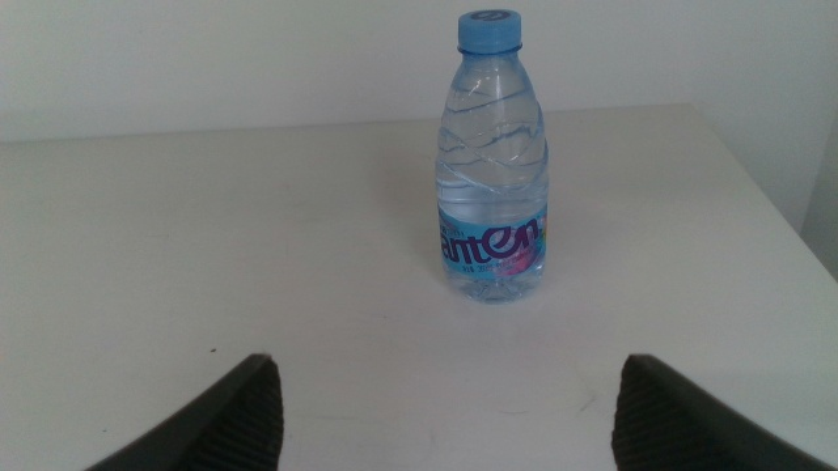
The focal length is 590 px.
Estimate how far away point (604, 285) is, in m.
0.375
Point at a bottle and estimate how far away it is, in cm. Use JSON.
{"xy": [492, 155], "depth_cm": 31.0}
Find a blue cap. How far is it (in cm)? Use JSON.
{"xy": [490, 26], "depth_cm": 28.1}
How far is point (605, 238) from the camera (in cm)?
41.7
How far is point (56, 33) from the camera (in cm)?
60.6
